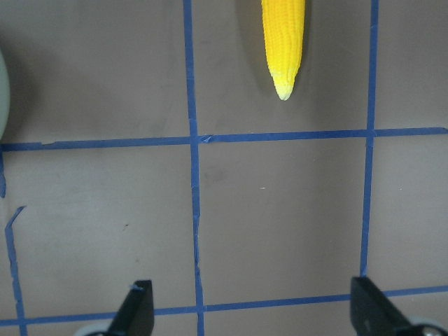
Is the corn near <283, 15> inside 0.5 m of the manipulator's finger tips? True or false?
true
